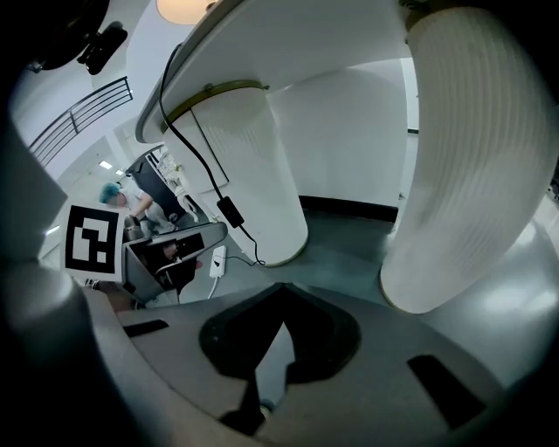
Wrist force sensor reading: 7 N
I'm trying to figure out if pixel (221,117) or the spot seen at (230,213) is closer to the camera. Which? Answer: the spot seen at (230,213)
Depth-wise, which is further back, pixel (214,282) or pixel (389,291)? Answer: pixel (214,282)
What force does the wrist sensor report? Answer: 7 N
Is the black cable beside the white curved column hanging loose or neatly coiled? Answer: Hanging loose
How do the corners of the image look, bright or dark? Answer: Dark
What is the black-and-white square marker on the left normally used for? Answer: It helps a camera work out position and orientation.
Depth to pixel (355,243), please. Answer: approx. 617 mm
